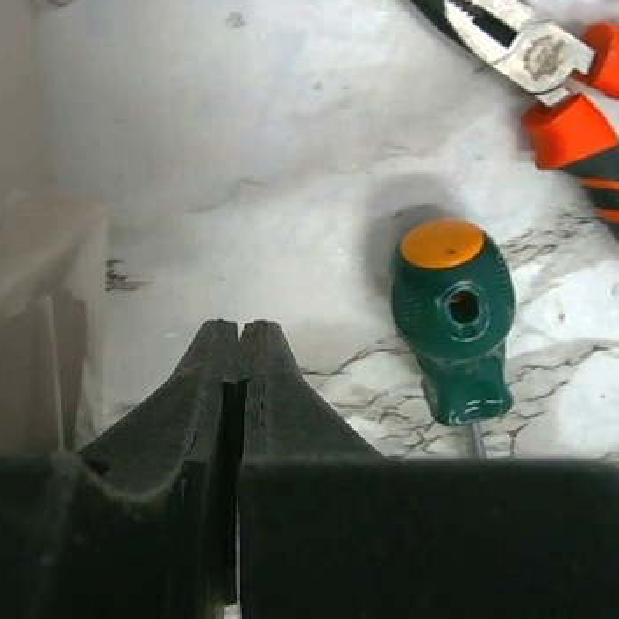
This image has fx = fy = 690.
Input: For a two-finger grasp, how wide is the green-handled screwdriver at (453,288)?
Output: 2.7 cm
